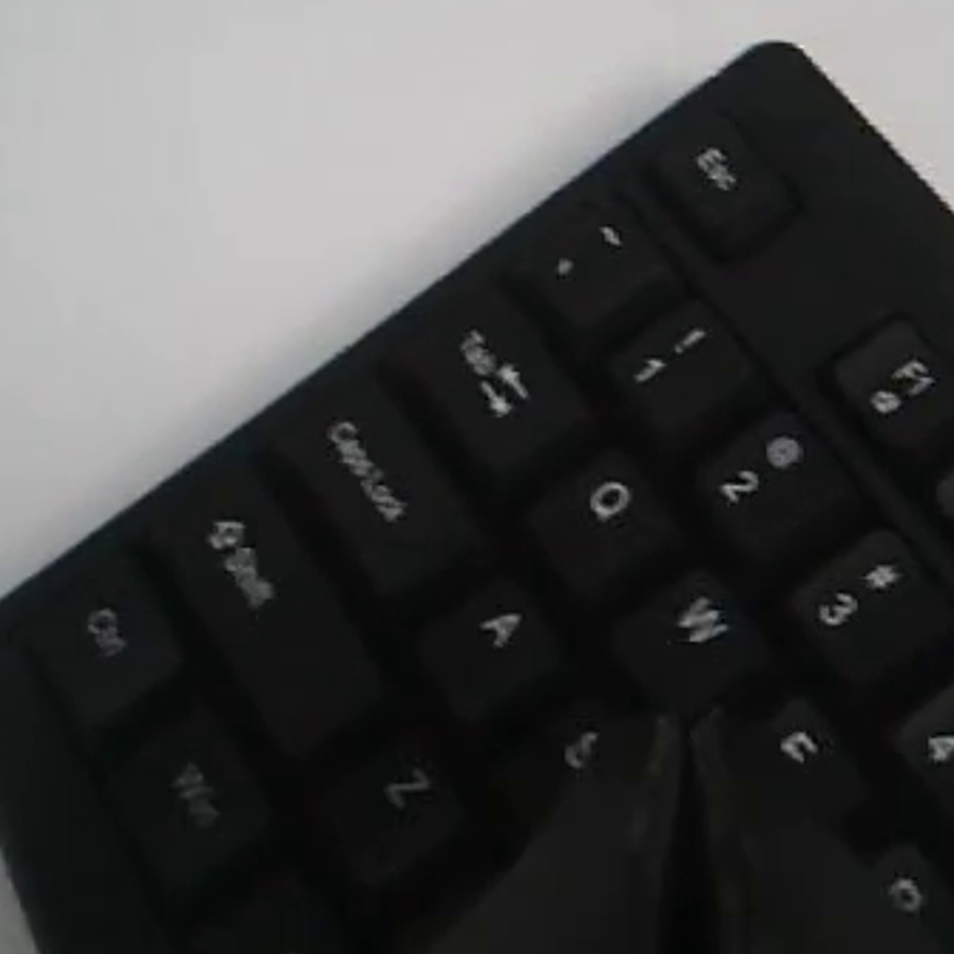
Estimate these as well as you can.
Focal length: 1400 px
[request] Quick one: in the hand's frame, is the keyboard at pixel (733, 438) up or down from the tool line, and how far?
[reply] up 0.022 m
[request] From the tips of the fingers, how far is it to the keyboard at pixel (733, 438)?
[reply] 0.062 m
